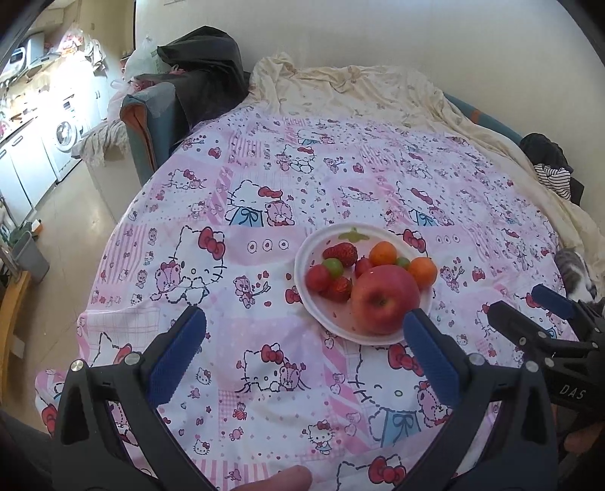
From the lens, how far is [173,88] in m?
0.43

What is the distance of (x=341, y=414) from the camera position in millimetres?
180

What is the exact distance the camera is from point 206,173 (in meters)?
0.40

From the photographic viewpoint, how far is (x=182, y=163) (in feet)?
1.26

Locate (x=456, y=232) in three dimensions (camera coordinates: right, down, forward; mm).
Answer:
(300, -19, 389)

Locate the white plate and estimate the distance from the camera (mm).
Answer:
(308, 247), 328 mm

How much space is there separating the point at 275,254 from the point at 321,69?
1378mm

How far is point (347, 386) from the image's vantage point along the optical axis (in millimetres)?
214

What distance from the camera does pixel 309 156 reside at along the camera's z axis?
53.2cm

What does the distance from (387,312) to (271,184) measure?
0.32 meters

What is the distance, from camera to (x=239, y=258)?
12.58 inches

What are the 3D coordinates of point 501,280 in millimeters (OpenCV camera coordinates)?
(366, 71, 311)

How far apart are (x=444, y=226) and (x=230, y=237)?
391 millimetres

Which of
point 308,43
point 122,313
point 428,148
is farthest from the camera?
point 308,43

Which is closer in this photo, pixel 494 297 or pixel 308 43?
pixel 494 297

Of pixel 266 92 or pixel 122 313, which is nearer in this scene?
pixel 122 313

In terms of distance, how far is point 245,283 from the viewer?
28.9 cm

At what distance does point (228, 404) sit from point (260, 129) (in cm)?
66.1
